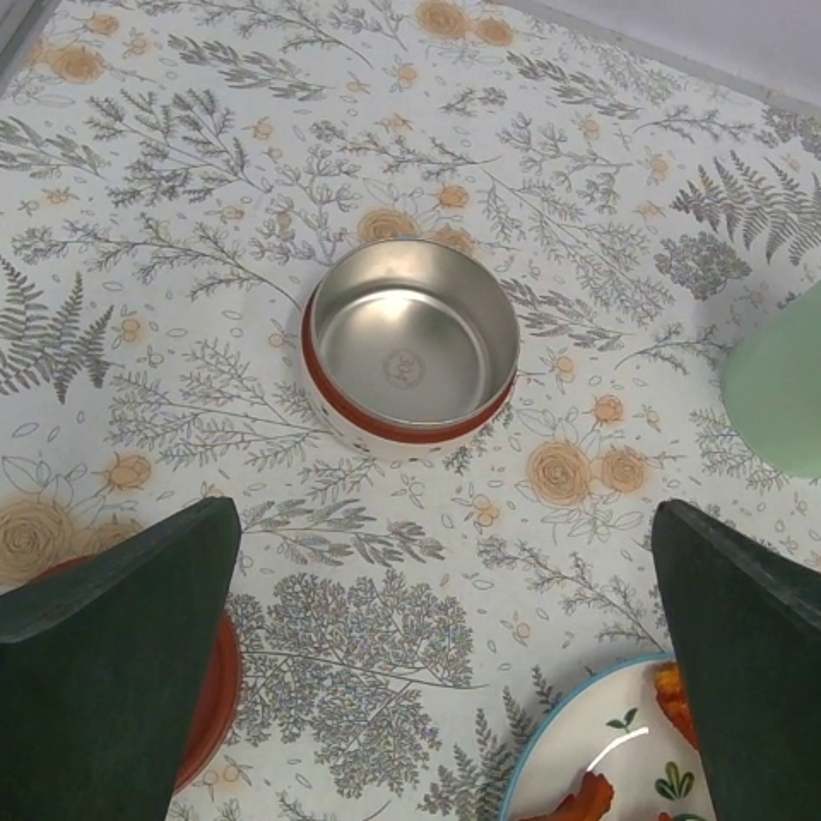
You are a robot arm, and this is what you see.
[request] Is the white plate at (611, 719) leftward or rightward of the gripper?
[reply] right
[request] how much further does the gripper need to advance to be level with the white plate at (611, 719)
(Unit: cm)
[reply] 4.1 cm
